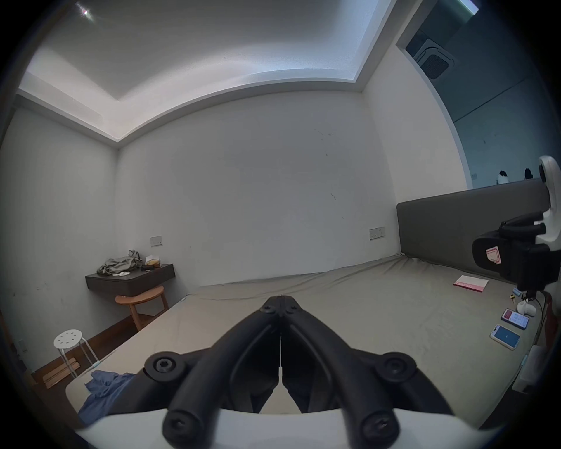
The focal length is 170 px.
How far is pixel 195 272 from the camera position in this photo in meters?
1.420

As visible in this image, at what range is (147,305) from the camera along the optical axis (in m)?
1.381

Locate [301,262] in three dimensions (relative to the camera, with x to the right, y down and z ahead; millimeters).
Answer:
(179, 324, 1409)

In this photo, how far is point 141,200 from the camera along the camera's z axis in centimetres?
141.3

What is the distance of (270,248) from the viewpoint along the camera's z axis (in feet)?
4.632

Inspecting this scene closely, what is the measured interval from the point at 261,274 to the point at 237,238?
38.3cm

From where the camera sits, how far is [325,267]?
1407mm

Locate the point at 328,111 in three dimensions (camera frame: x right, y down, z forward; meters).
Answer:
(0.492, -1.175, 1.408)

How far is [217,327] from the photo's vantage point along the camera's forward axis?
28.02 inches

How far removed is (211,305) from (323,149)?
157.5 cm

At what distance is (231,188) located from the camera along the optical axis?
1.413 meters

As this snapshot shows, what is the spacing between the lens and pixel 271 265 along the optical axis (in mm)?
1412

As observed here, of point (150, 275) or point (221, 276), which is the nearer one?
point (150, 275)

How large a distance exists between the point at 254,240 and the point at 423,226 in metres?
1.434

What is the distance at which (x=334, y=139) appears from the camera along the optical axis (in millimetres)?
1410

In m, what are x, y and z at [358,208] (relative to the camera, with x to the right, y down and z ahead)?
(0.705, -0.152, 1.409)

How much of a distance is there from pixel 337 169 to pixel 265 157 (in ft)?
2.179

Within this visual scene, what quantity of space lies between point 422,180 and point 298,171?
3.554ft

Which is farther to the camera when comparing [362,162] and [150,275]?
[362,162]

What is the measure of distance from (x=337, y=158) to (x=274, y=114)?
2.480 feet
